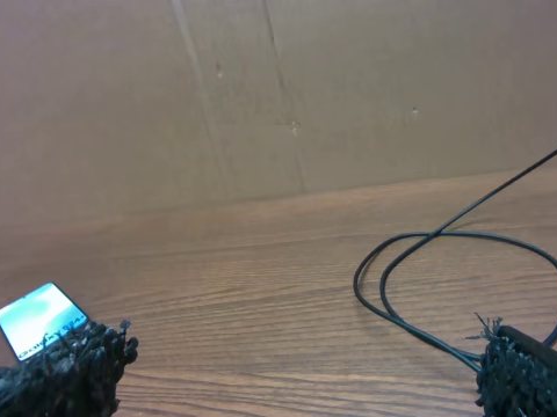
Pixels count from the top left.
Q: How far back from the lens is the brown cardboard wall @ (x=287, y=104)? Roughly is fine. Spell it out.
A: twenty-four inches
Q: How far off is the point at (x=34, y=300) from whoever took this picture? Roughly is fine. Spell it out.
A: twenty-one inches
Q: How far away does the point at (x=351, y=212) sit from the point where this was shot? Roughly is fine. Spell it out.
A: twenty-two inches
